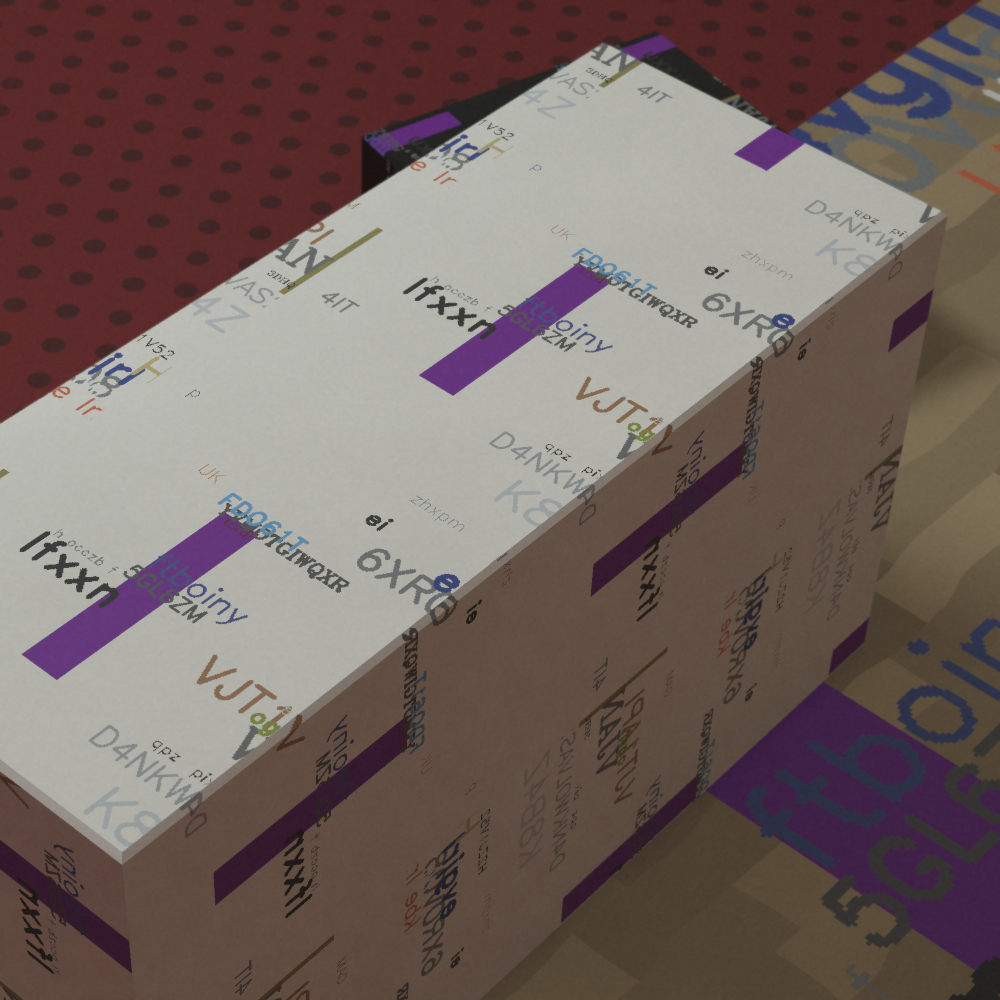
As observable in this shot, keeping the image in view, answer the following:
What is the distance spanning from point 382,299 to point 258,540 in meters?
0.051

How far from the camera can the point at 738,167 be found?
0.386 metres

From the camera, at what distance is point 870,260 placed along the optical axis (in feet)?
1.215

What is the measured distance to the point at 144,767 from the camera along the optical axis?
296 millimetres

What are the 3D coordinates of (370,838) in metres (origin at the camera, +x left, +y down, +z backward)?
(0.016, 0.043, -0.331)

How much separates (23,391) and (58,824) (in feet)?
0.664

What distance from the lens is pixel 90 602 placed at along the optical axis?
12.38 inches

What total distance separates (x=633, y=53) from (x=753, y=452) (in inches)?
6.94

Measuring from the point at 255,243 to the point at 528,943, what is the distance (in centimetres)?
18.2

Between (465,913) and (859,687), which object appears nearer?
(465,913)

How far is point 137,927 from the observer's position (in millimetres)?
295

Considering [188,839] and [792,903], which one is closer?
[188,839]

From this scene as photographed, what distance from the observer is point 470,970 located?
37.7cm

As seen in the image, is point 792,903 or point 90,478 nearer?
point 90,478

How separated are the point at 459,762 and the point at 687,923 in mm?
73

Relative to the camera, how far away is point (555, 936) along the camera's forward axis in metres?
0.395

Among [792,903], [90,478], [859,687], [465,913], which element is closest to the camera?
[90,478]

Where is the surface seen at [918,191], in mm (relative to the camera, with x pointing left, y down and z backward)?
(-87, -64, -539)

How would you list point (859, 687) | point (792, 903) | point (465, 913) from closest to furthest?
1. point (465, 913)
2. point (792, 903)
3. point (859, 687)

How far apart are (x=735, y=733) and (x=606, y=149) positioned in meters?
0.096

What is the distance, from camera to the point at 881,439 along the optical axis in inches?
15.85

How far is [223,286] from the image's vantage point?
360 mm

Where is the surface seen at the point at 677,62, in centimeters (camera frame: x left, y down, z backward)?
(-3.5, -8.7, -52.0)
